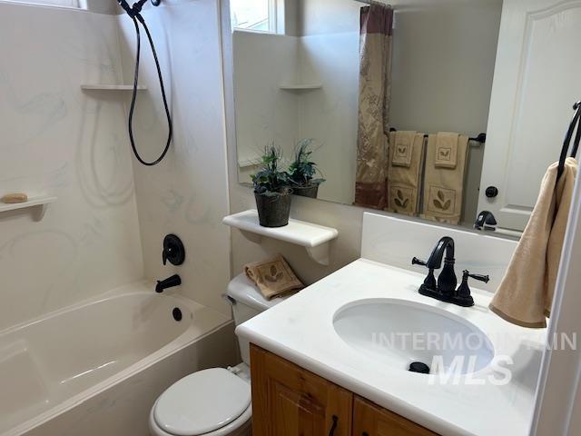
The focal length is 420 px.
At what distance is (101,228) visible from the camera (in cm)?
227

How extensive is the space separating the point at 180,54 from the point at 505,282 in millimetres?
1603

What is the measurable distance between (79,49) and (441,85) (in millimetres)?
1707

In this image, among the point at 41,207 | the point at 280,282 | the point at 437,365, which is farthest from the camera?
the point at 41,207

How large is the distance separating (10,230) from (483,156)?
2.00m

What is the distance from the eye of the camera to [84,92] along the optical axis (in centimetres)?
207

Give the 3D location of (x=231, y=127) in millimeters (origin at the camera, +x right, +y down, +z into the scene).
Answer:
(-254, -386, 1788)

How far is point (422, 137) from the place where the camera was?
1305mm

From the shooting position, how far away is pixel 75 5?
81.1 inches

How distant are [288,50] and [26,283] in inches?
64.7

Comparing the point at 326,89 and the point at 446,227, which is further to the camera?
the point at 326,89

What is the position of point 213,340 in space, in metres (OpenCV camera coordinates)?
(-0.36, 0.57, 1.96)

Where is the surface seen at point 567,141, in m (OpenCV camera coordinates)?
(0.59, -0.16, 0.90)

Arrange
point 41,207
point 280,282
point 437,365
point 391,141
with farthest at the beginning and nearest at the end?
1. point 41,207
2. point 280,282
3. point 391,141
4. point 437,365

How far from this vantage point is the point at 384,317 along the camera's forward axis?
1.25m

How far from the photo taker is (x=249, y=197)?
182cm

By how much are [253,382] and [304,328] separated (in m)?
0.23

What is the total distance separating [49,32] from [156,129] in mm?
618

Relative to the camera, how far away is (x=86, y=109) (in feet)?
6.88

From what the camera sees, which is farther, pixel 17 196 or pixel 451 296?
pixel 17 196

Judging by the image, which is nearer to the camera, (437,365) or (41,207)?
(437,365)

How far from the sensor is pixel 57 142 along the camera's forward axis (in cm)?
203

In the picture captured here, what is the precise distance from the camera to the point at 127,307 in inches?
91.7
